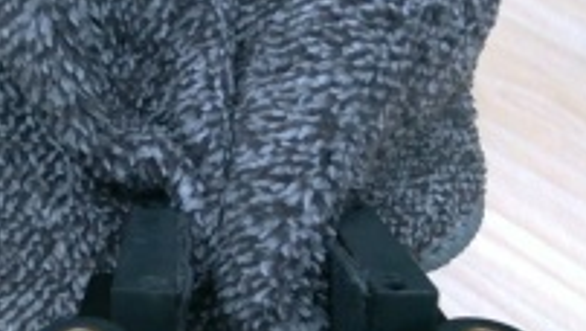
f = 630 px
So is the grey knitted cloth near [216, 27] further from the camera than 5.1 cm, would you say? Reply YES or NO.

YES

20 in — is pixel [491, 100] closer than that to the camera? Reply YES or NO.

YES

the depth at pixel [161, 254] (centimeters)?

7.8 cm

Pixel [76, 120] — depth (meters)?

0.086 m

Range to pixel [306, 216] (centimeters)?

8.6 cm

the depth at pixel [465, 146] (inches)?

5.1 in

